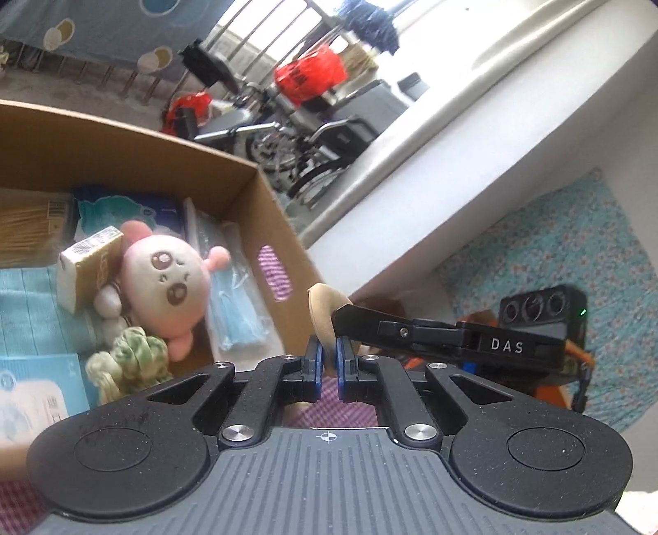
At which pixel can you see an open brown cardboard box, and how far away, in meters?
[263,214], 0.380 meters

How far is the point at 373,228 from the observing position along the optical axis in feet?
3.56

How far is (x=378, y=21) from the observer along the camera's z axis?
3.449ft

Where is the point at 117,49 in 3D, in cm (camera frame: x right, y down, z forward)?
(-98.5, -102.4, 87.2)

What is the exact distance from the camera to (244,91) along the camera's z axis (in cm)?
118.1

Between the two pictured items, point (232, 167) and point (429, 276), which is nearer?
point (232, 167)

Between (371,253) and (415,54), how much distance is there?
140.0cm

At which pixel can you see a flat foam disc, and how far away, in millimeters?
[323,307], 140 millimeters

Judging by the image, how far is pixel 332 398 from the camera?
39.3 cm

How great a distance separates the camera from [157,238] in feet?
0.80

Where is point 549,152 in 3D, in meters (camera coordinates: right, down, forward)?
(0.782, -0.428, 0.845)

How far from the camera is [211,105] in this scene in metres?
1.24

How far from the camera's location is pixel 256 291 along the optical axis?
0.37 metres

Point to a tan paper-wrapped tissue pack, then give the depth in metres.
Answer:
(88,270), 0.175 metres

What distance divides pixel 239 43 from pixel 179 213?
4.886 feet

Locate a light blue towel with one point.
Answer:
[24,312]

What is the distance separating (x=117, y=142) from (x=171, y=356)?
21.3 centimetres

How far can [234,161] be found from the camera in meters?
0.35

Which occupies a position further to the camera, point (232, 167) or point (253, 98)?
point (253, 98)

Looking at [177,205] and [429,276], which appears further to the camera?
[429,276]

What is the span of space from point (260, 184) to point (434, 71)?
1623mm
